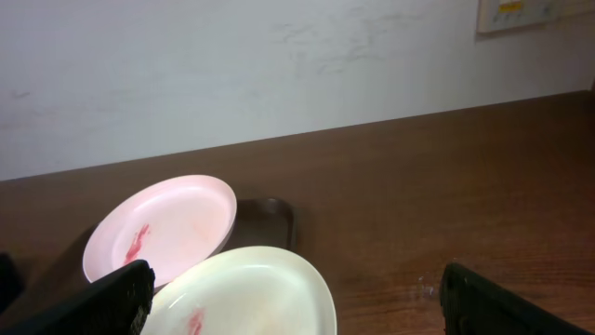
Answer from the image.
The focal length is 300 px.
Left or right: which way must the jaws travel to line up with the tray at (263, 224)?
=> Left
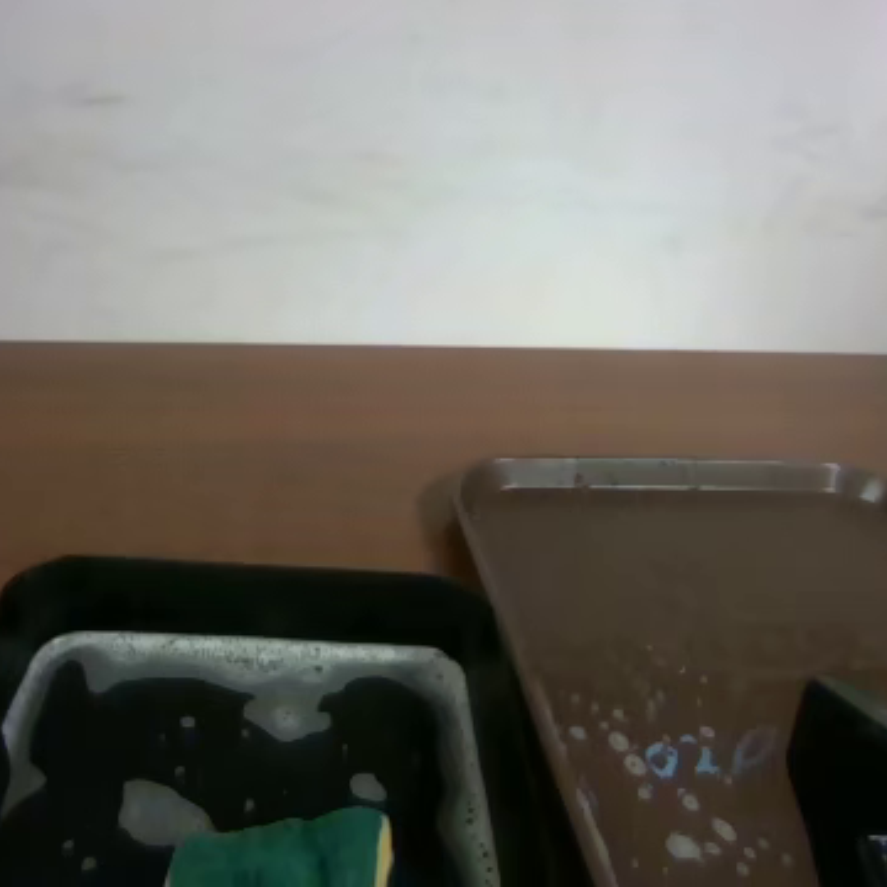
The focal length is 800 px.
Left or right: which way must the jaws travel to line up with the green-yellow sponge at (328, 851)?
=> Left
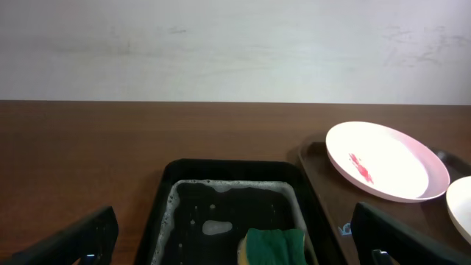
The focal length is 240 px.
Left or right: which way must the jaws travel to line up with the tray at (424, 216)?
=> Right
